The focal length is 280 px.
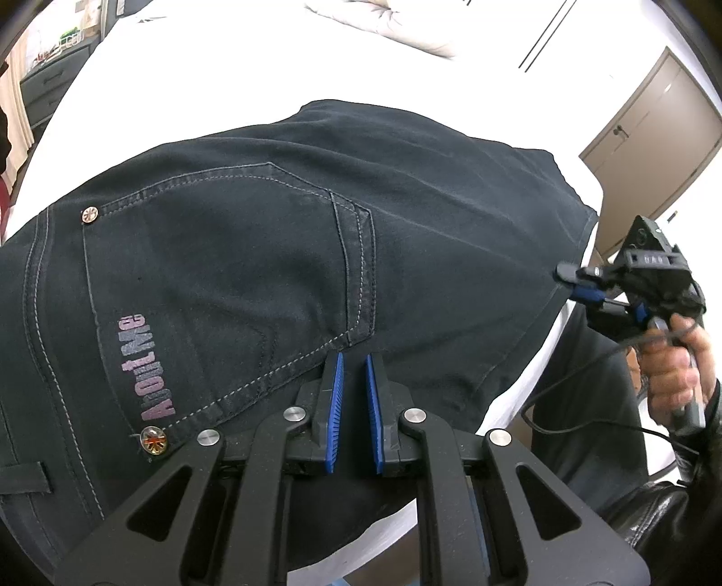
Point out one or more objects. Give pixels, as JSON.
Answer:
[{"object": "white bed", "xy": [225, 67]}, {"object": "rumpled pale duvet", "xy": [387, 22]}, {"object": "brown door", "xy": [654, 135]}]

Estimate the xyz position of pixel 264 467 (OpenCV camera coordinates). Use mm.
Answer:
(-23, 44, 59)

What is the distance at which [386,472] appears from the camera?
0.222 feet

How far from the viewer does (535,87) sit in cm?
161.4

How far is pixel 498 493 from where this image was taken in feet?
0.166

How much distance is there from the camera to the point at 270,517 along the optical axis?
44mm

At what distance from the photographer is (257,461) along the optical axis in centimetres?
6.1

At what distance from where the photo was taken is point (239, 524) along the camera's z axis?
0.040 m

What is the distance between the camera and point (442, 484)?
0.053m

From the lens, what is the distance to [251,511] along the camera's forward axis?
4.4 centimetres
